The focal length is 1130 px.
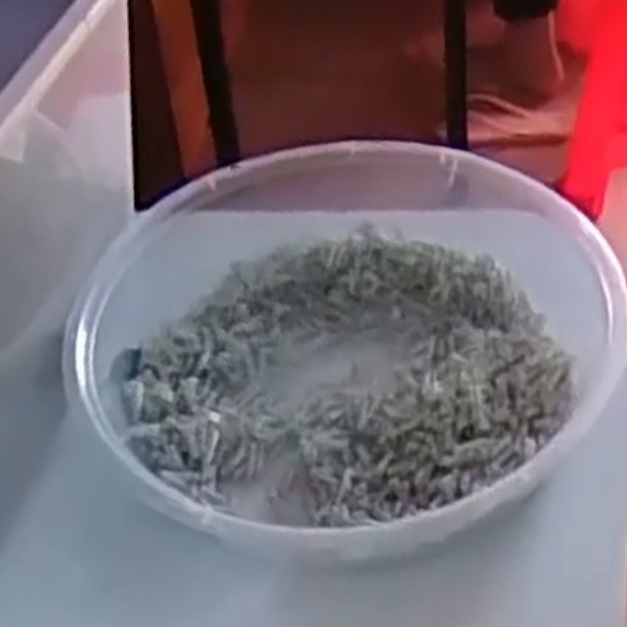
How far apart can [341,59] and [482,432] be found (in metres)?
1.47

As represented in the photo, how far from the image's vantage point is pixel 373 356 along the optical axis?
42.2 cm

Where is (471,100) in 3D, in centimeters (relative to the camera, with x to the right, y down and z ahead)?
(26.2, -35.2, 185.3)

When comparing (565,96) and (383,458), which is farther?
(565,96)

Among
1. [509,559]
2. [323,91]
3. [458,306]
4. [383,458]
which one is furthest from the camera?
[323,91]

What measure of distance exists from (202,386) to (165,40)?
1.34 metres

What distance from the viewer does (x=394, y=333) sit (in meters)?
0.43

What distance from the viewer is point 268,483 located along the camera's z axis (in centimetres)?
38.5

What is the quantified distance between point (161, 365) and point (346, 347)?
0.226ft

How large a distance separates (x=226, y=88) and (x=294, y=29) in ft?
0.48

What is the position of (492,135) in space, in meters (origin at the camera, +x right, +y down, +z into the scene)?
(0.294, -0.291, 1.834)

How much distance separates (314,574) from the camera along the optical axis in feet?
1.12

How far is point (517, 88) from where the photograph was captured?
6.858 feet

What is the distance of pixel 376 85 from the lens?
1825mm

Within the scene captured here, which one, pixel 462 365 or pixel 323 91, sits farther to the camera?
pixel 323 91

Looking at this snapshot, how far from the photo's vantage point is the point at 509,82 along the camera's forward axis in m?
2.09

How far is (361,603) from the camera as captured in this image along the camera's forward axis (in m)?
0.34

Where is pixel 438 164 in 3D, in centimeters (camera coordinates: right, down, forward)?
(5.0, -5.9, 44.7)

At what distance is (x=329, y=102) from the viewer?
5.923 ft

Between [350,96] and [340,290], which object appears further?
[350,96]

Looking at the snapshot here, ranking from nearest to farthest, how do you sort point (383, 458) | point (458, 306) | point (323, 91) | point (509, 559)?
point (509, 559) → point (383, 458) → point (458, 306) → point (323, 91)

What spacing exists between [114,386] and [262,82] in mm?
1398

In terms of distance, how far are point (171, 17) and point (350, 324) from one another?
1.29 meters
